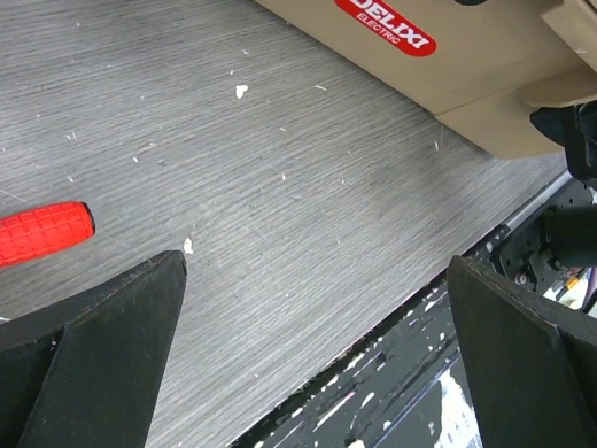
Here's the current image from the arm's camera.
- Camera-to-point (247, 362) range, in inches? Roughly is fine.
- about 11 inches
- Estimate depth: point (524, 356). In inches, please. Roughly is fine.
- about 4 inches
- Q: distance between point (247, 362) and point (293, 116), in inches? Roughly is fine.
- about 6 inches
- If I'm looking through this camera, how far away is point (309, 348), in inches? Roughly is fine.
- about 12 inches
- For the log: distance between point (524, 356) and point (497, 233), in inches? Roughly is fine.
- about 14 inches
- Need to know the nearer one: point (497, 233) or point (350, 292).
- point (350, 292)
